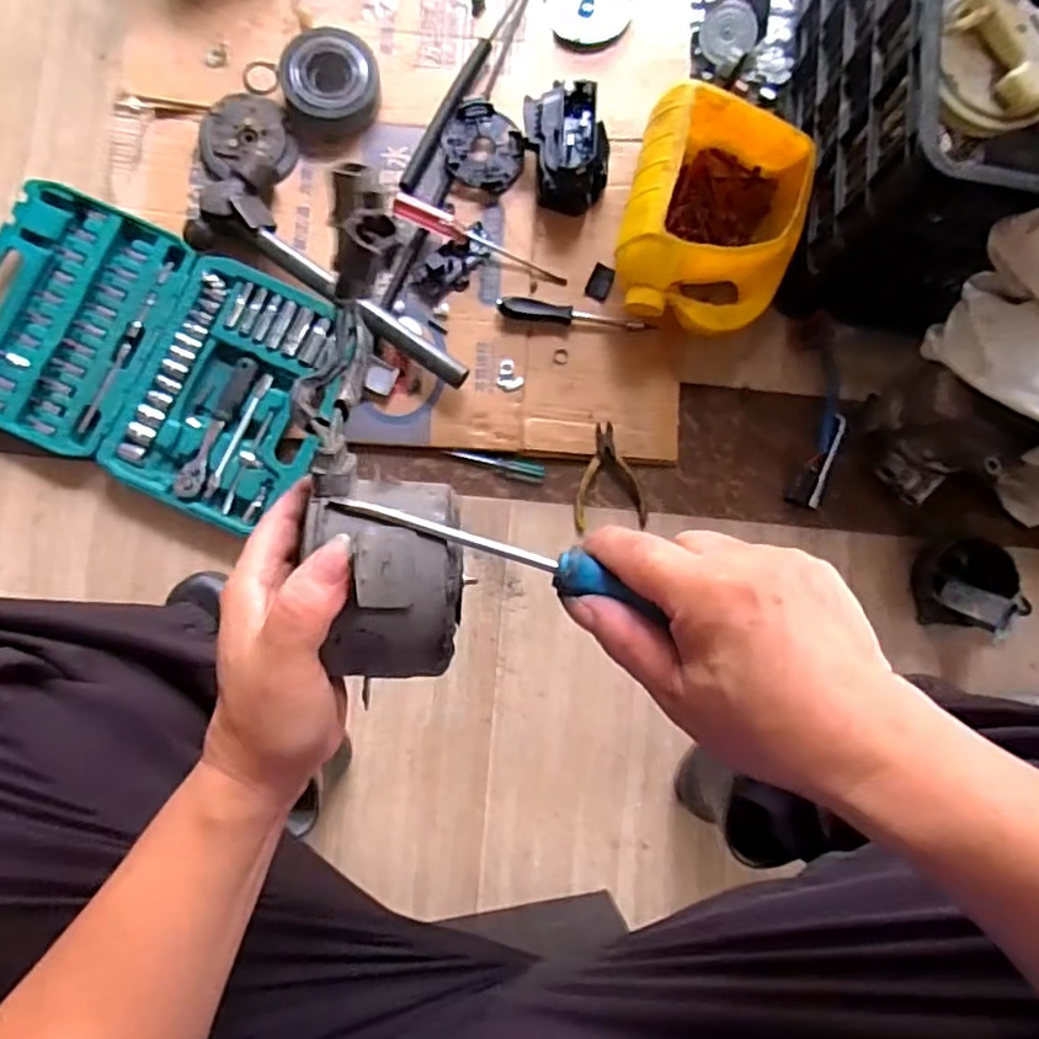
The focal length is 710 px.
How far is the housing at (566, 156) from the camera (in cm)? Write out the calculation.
Edges: (555, 82), (582, 214)
Actual size across the view ≈ 14.5 cm
Apparent size = √((582 − 555)² + (214 − 82)²) = 135 px
Distance from the camera = focal length × actual size / apparent size = 710 × 14.5 / 135 = 76.3 cm
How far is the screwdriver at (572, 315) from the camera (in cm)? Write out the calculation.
Edges: (495, 306), (648, 327)
Actual size across the view ≈ 16.5 cm
Apparent size = √((648 − 495)² + (327 − 306)²) = 154 px
Distance from the camera = focal length × actual size / apparent size = 710 × 16.5 / 154 = 76.1 cm
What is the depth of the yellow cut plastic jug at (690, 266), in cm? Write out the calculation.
Edges: (744, 99), (682, 328)
Actual size across the view ≈ 24.7 cm
Apparent size = √((744 − 682)² + (328 − 99)²) = 237 px
Distance from the camera = focal length × actual size / apparent size = 710 × 24.7 / 237 = 74.0 cm
